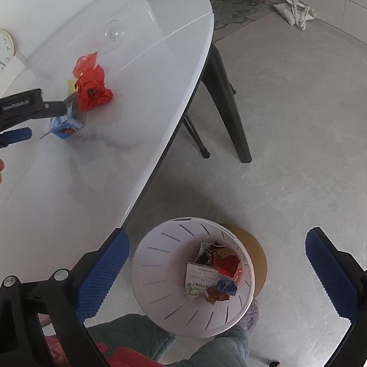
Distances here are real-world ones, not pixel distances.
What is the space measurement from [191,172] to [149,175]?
81.6 centimetres

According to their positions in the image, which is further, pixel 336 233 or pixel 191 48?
pixel 336 233

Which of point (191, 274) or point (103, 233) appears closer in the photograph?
point (103, 233)

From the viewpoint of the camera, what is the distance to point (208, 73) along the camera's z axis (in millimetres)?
463

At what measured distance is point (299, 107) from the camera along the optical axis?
37.09 inches

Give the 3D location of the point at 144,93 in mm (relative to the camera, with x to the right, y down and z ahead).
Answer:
(-54, -117, 264)

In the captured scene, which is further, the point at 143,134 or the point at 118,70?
the point at 118,70

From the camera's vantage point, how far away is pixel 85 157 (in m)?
0.263

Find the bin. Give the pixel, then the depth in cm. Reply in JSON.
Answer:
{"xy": [162, 275], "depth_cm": 50.4}

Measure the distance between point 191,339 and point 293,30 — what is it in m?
2.023

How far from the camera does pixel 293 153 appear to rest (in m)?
0.886

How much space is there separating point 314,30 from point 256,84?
0.795m

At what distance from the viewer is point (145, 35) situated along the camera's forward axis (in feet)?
1.079

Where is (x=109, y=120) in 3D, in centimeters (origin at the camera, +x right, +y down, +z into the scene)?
(-10.1, -8.2, 26.9)

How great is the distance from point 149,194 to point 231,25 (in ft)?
4.755

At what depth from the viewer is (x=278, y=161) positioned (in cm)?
90.0

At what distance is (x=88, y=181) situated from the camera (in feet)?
0.808

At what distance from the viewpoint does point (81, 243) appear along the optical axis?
0.223 meters
